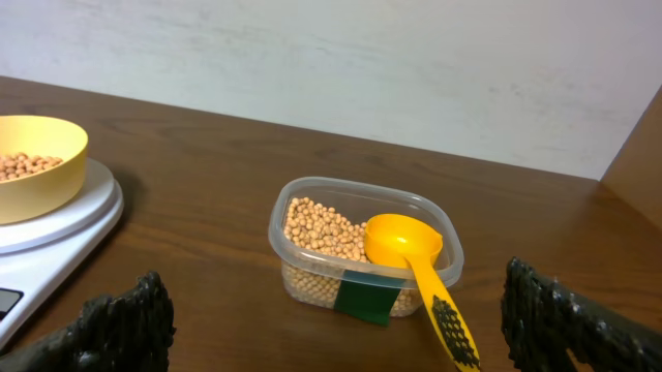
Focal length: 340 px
The bowl near <42, 135>: still ahead of the fingertips after they advance 37 cm in the direction they face? Answer yes or no.
no
How far left or right should I steer the arm to line up with the bowl near <42, 135>, in centimeters?
left 27.0 cm
How far do the fingertips need to slide left or right to match up with the scale near <47, 243>, in centimeters?
left 22.5 cm
